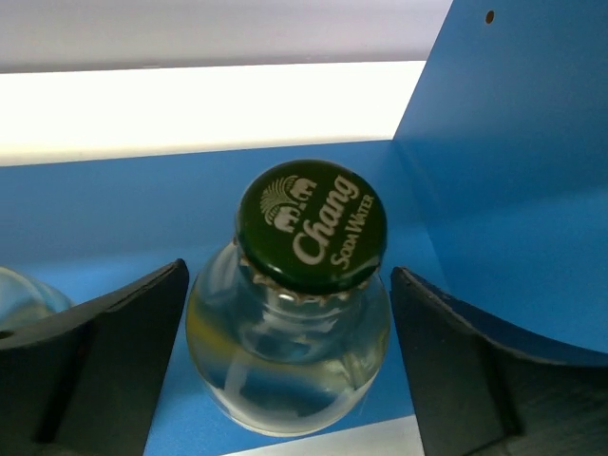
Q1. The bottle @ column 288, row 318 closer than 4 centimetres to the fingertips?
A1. no

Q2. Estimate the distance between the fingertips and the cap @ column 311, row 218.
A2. around 6.3 centimetres

